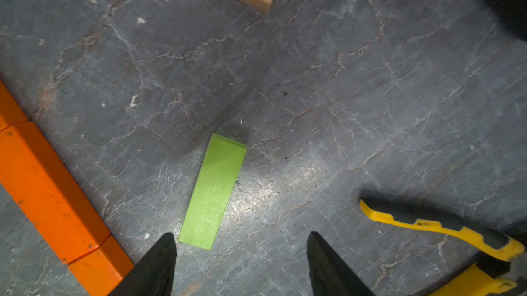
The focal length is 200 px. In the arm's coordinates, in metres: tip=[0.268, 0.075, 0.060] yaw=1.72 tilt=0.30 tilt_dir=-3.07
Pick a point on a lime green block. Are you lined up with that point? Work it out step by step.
Lime green block: pixel (226, 151)
Spot straight below the gripper: (241, 194)
Gap right in the picture ≈ -0.010 m
Gap up in the picture ≈ 0.035 m
Picture right, in the arm's axes = (cos(yaw), sin(yaw)) = (cos(1.72), sin(1.72)) = (-0.149, 0.989)
Picture up, in the arm's axes = (-sin(yaw), cos(yaw)) = (-0.989, -0.149)
Move = gap right × picture right + gap up × picture up = -0.010 × (-0.149, 0.989) + 0.035 × (-0.989, -0.149) = (-0.033, -0.015) m
New position = tip + move = (0.268, 0.075) + (-0.033, -0.015) = (0.235, 0.060) m
Length of the move = √((-0.033)² + (-0.015)²) = 0.036 m
Lined up (within 0.02 m)? 0.036 ≥ 0.02, so no
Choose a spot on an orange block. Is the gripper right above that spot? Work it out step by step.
Orange block: pixel (17, 154)
Spot straight below the gripper: (241, 194)
Gap right in the picture ≈ -0.142 m
Gap up in the picture ≈ 0.032 m
Picture right, in the arm's axes = (cos(yaw), sin(yaw)) = (cos(1.72), sin(1.72)) = (-0.149, 0.989)
Picture up, in the arm's axes = (-sin(yaw), cos(yaw)) = (-0.989, -0.149)
Move = gap right × picture right + gap up × picture up = -0.142 × (-0.149, 0.989) + 0.032 × (-0.989, -0.149) = (-0.010, -0.145) m
New position = tip + move = (0.268, 0.075) + (-0.010, -0.145) = (0.258, -0.070) m
Length of the move = √((-0.010)² + (-0.145)²) = 0.145 m
Lined up (within 0.02 m)? 0.145 ≥ 0.02, so no
